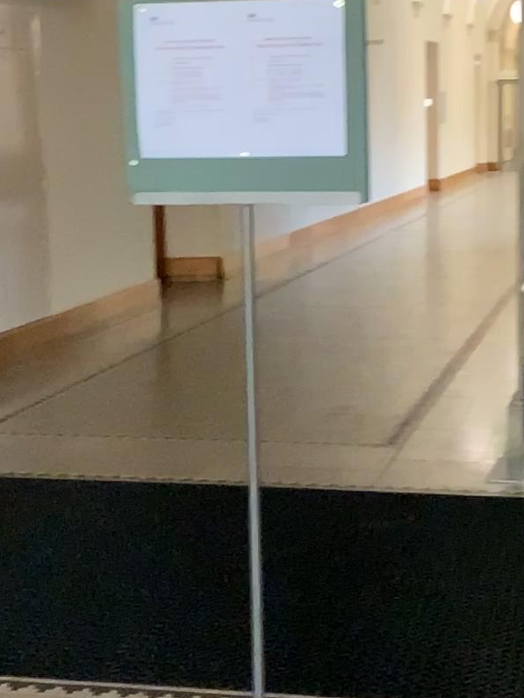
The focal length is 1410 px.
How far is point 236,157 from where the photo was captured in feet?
8.97

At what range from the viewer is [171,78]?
9.06ft

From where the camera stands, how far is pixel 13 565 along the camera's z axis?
195 inches

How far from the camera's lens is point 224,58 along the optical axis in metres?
2.73

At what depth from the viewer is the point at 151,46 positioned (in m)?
2.77

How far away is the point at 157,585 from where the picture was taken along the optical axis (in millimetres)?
4708

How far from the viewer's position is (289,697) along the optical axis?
3.82 meters
